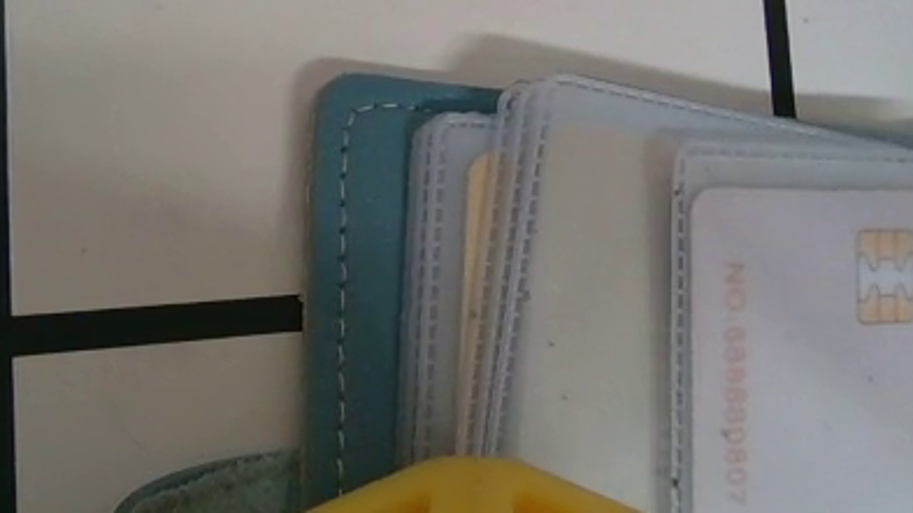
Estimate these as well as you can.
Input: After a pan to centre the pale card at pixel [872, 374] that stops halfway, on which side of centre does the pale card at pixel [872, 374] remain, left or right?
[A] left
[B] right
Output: [B] right
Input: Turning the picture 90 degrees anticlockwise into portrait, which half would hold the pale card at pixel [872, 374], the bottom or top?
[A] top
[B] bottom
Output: [A] top
